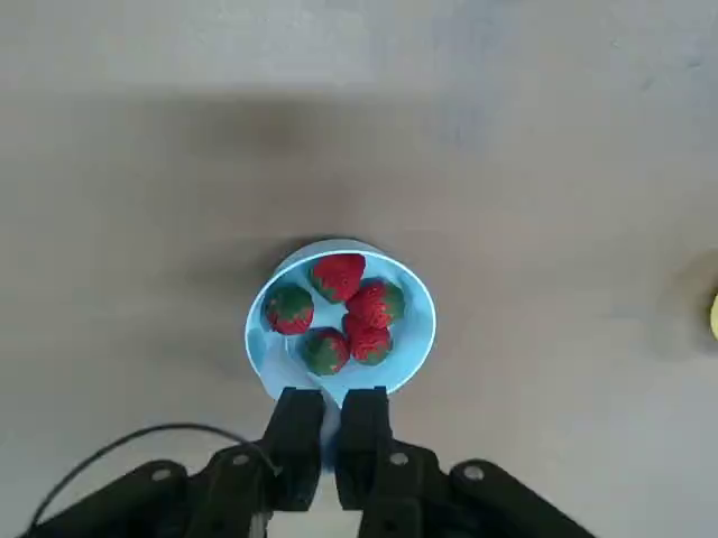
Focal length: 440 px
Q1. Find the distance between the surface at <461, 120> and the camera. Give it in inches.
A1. It's roughly 10.7 inches from the lens.

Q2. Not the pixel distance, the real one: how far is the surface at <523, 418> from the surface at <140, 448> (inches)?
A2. Around 13.0 inches, point to point.

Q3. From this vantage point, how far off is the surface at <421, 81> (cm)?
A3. Roughly 25.7 centimetres.

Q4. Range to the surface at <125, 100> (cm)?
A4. 23.5 centimetres or so.

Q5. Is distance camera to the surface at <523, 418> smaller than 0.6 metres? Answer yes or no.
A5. yes

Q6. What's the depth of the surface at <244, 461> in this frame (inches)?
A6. Its depth is about 4.0 inches.

